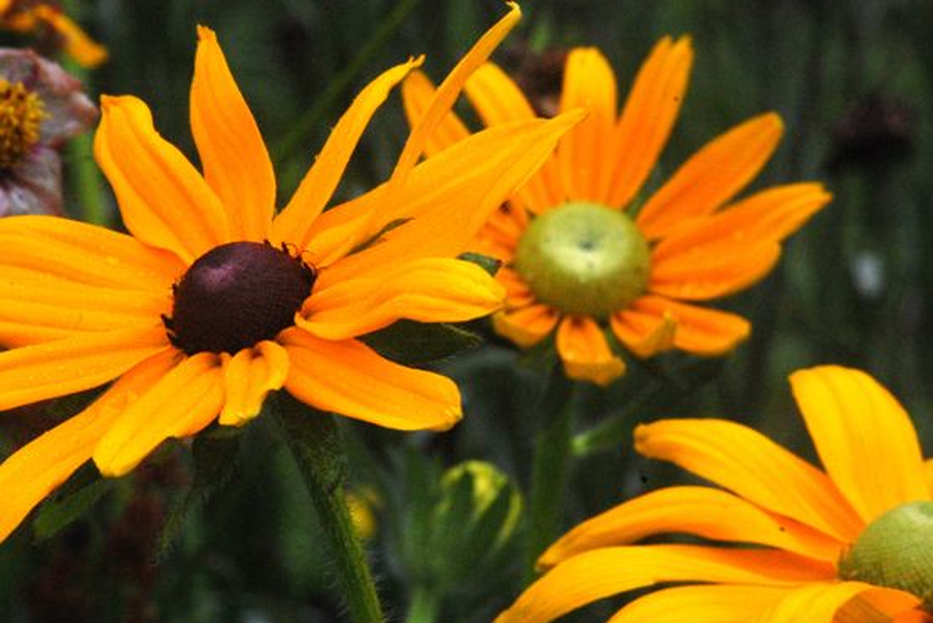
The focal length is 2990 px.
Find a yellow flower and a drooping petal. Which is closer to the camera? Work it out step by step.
Yellow flower: pixel (615, 244), depth ≈ 46.0 cm
Drooping petal: pixel (638, 575), depth ≈ 36.7 cm
Comparison: 36.7 < 46.0
Closer: drooping petal
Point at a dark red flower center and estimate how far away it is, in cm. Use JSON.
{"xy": [237, 298], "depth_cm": 35.6}
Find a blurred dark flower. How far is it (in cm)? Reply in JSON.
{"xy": [873, 135], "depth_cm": 59.2}
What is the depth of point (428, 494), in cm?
46.4
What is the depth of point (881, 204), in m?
0.632
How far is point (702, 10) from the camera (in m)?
0.674
